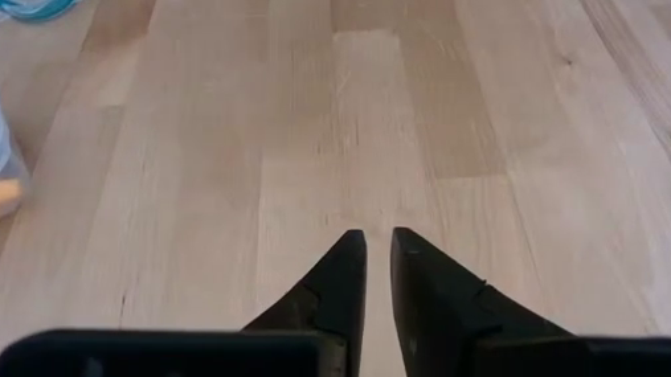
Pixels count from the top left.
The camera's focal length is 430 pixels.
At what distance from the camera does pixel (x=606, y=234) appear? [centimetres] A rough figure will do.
I'd say 22 cm.
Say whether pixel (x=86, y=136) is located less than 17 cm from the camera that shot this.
No.
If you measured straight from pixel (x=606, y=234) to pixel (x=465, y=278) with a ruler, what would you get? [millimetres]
Somewhere around 189 mm.
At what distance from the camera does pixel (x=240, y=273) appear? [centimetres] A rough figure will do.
About 22 cm.
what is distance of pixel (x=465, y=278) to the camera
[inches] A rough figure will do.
About 3 in.
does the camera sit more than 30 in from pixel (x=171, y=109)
No.
